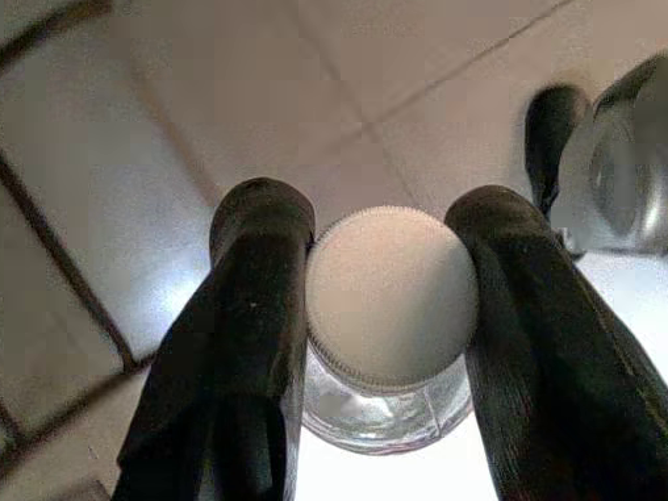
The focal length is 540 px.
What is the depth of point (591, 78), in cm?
56.8
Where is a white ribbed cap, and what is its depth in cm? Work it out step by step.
Position in the image: (391, 287)
Opposite edges: (392, 207), (392, 392)
Size in the image = 392 - 207 = 185 px
Real size ≈ 2.8 cm
Distance = focal length × real size / size in the image = 540 × 2.8 / 185 = 8.2 cm
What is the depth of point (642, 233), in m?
0.265
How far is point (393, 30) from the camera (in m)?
0.612
